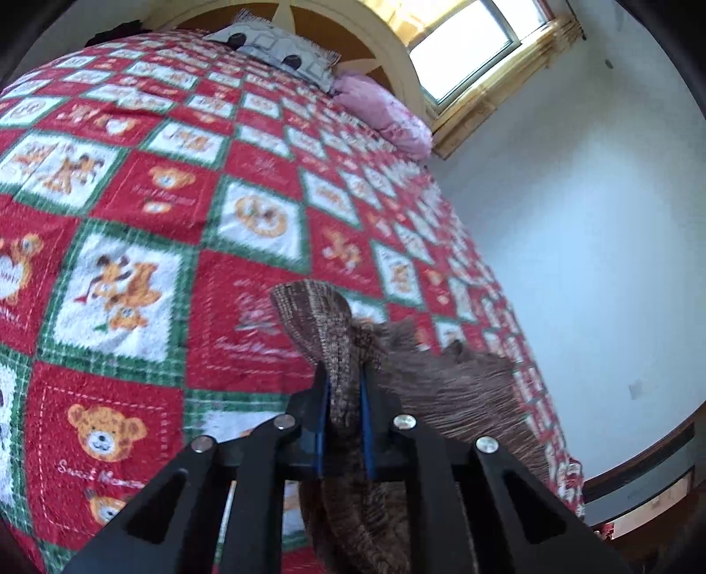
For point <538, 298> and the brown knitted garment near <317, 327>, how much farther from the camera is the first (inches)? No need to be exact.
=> 51
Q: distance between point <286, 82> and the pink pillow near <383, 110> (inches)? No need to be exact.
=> 21
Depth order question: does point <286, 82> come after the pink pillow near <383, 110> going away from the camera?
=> no
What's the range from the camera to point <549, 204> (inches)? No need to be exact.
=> 56
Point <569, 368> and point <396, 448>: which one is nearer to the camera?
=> point <396, 448>
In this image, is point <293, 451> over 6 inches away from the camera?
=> no
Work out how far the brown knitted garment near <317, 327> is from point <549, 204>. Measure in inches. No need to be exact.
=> 82
